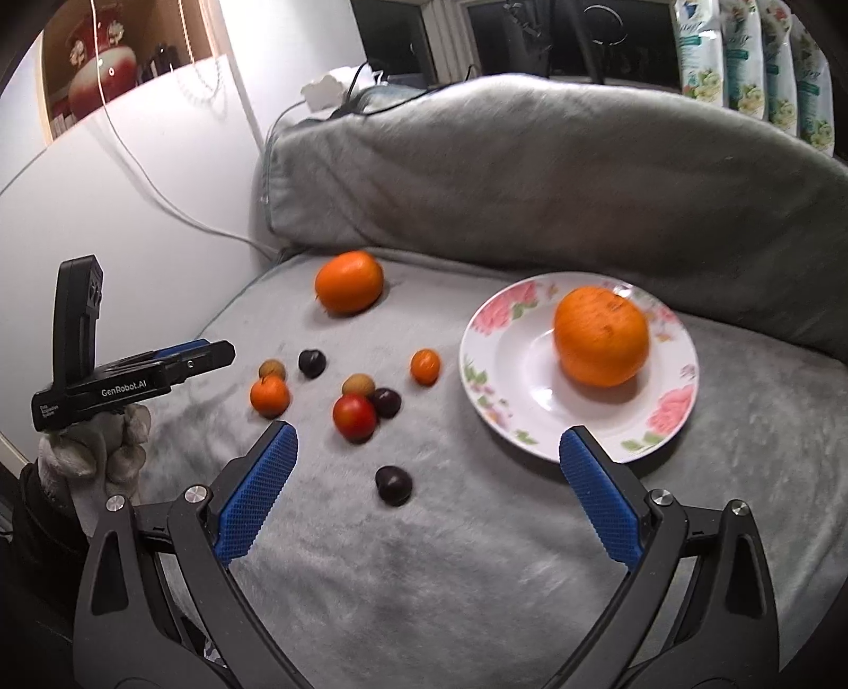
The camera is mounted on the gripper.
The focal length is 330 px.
- Is the dark cherry seen at (x=392, y=482) or the floral plate the nearer one?
- the dark cherry
- How wide does the red tomato seen at (x=354, y=417) measure?
- about 0.035 m
